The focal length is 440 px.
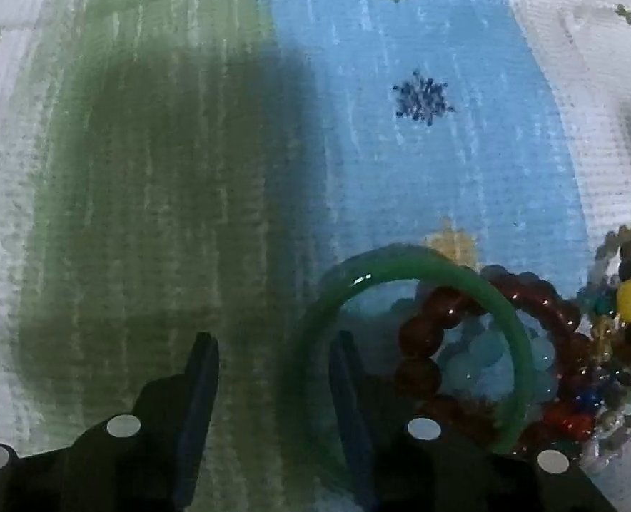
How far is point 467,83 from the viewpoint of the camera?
0.156 metres

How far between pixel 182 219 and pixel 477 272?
9.8 cm

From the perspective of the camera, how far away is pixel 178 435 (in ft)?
0.245

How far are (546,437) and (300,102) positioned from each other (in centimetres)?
14.1

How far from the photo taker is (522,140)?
0.497 feet

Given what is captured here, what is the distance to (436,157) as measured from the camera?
14.8 centimetres

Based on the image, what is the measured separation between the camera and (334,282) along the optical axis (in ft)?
0.444

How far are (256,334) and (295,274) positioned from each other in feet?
0.072

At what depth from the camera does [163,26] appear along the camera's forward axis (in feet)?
0.498

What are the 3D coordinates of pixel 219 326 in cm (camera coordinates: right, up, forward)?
(-2.8, -2.1, 12.8)

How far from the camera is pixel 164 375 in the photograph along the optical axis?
12.2cm

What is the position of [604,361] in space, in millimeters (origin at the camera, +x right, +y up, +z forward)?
(106, -39, 131)

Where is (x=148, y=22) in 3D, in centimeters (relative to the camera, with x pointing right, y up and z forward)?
(-6.7, 9.6, 15.2)

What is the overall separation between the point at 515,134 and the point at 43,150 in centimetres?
17.7

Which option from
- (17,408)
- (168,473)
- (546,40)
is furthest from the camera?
(546,40)

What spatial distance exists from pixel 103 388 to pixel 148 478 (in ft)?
0.204

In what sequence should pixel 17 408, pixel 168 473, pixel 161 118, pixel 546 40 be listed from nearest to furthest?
pixel 168 473 → pixel 17 408 → pixel 161 118 → pixel 546 40

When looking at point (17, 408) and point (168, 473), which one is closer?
point (168, 473)

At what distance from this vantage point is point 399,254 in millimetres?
137

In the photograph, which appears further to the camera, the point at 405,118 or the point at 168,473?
the point at 405,118

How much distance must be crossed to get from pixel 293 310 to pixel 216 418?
0.040 meters

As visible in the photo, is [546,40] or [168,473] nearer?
[168,473]

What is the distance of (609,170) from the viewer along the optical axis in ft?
0.497
